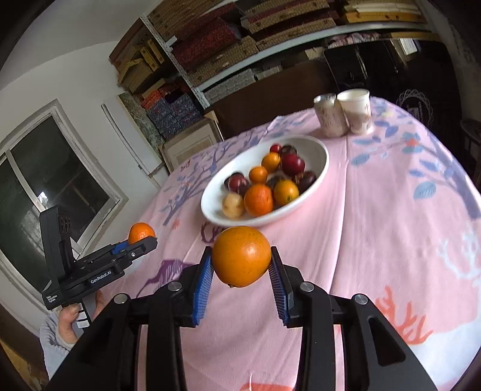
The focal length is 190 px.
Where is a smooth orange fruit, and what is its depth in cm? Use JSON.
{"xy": [241, 250], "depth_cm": 10.2}
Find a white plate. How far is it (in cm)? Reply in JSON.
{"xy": [311, 148], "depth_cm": 33.6}
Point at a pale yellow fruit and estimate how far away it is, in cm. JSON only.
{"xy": [233, 204], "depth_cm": 29.7}
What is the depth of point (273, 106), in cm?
108.0
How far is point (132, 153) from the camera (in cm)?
136.7
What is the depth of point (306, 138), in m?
0.349
